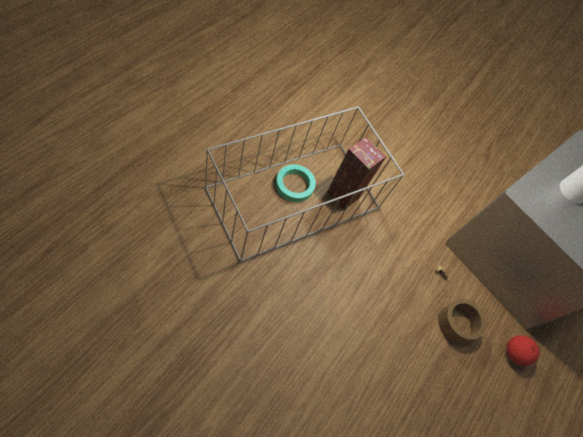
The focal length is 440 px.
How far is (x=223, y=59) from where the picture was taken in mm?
1379

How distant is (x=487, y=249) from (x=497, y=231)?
6.8 cm

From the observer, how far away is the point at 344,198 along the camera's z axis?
3.853 feet

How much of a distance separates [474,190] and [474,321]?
41.6 centimetres

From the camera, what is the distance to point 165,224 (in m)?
1.088

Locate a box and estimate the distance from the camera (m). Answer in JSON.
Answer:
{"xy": [355, 172], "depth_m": 1.076}

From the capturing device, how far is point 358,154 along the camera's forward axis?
1047 mm

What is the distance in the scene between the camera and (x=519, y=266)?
1.056 meters

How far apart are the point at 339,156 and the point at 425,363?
23.66 inches

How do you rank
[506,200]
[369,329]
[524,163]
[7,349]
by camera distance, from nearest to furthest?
[7,349] → [506,200] → [369,329] → [524,163]

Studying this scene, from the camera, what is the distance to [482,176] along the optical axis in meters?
1.360

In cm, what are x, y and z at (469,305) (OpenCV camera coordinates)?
(43.9, 21.5, 109.5)

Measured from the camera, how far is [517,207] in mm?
978

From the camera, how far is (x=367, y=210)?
1.215 m

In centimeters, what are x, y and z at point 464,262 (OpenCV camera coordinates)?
(46.6, 11.9, 119.6)

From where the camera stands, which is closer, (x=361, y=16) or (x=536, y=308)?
(x=536, y=308)

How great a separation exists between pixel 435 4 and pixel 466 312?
1.234 meters

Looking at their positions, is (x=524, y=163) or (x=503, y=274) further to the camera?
(x=524, y=163)
